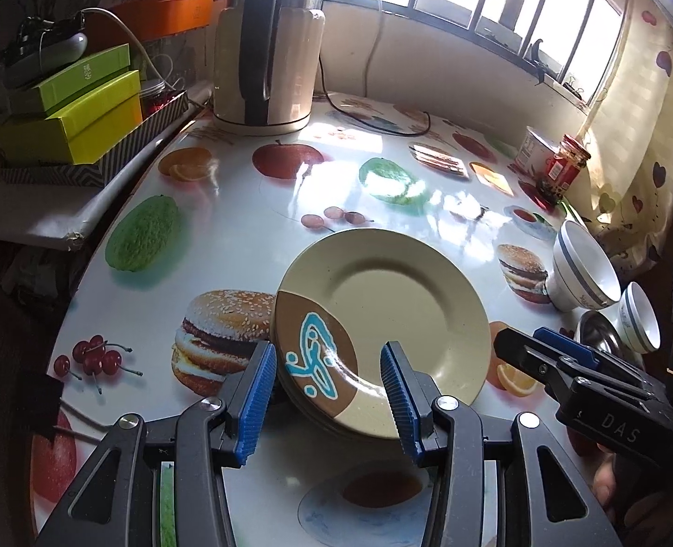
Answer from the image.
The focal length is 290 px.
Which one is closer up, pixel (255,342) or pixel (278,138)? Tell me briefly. That would be pixel (255,342).
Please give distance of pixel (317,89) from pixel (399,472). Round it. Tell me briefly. The distance is about 61 centimetres.
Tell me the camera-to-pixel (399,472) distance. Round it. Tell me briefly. Approximately 15 centimetres.
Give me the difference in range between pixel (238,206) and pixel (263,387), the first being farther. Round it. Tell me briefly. My estimate is 16 centimetres.
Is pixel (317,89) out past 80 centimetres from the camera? No
